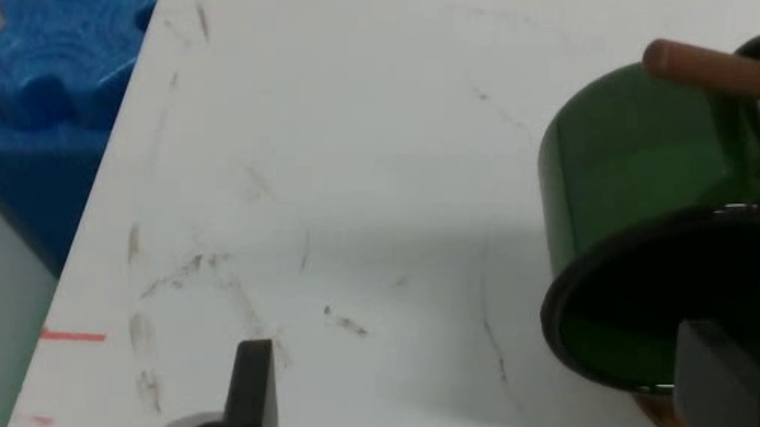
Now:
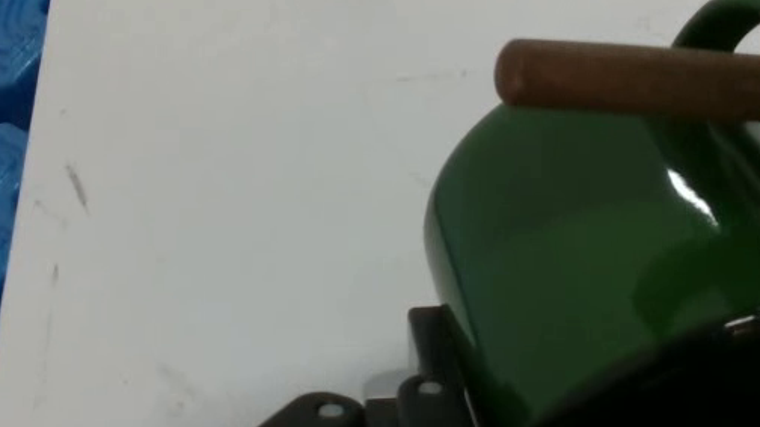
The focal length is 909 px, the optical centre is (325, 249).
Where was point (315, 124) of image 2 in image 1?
[404, 26]
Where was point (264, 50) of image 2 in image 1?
out of view
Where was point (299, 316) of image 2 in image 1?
[361, 158]
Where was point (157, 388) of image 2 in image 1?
[242, 180]
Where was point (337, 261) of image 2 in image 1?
[398, 128]
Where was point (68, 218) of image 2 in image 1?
[191, 42]
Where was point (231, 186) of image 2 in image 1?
[328, 53]
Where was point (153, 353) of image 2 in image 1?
[243, 156]
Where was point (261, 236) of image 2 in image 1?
[344, 96]
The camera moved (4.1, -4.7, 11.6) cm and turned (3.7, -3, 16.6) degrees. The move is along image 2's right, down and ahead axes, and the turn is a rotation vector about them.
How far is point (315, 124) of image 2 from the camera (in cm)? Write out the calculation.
In image 1: (404, 26)
Lens distortion: small
With the camera's turn undone = (404, 26) rotated by (-3.7, 3, -16.6) degrees = (392, 66)
Shift in x = 392 - 315 = 77 px
Pixels from centre = 392 - 325 = 67 px
Depth = (focal length * move right - pixels from centre * move ahead) / shift = (909 * 4.1 - 67 * 11.6) / 77 = (3726.9 - 777.2) / 77 = 2949.7 / 77 = 38.3 cm
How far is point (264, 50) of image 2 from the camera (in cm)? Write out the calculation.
In image 1: out of view, so can't triangulate
Depth: about 42.1 cm
